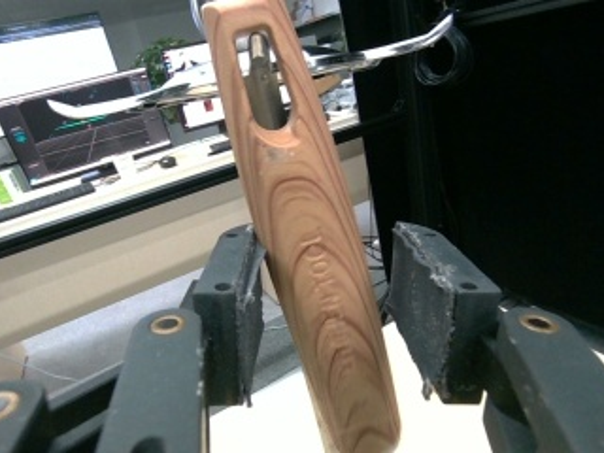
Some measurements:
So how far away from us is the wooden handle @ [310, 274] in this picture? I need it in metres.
Roughly 0.10 m.
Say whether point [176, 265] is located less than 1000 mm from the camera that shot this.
No
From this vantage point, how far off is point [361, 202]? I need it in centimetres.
I'd say 186 cm.
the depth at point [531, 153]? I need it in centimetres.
121 cm, roughly.
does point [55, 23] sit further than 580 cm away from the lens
No
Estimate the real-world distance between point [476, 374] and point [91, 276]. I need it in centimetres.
approx 154 cm
